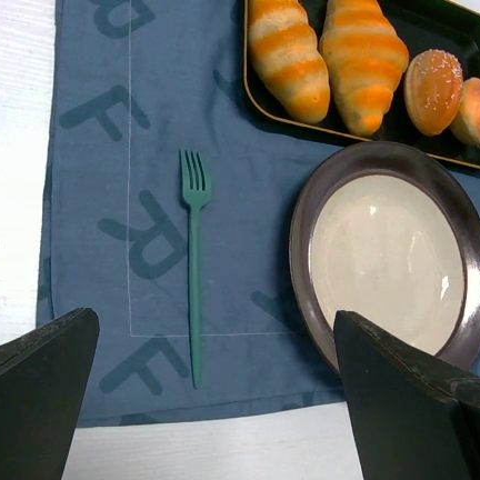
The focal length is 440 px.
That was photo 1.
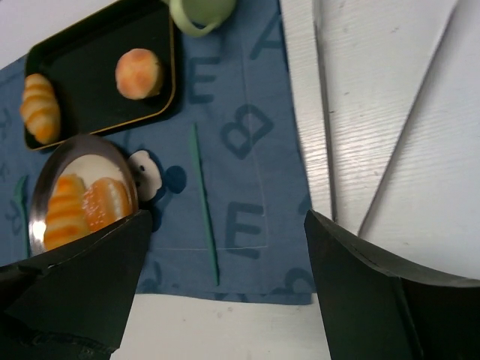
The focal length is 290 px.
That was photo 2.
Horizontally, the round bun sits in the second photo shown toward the left.
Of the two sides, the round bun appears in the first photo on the right.
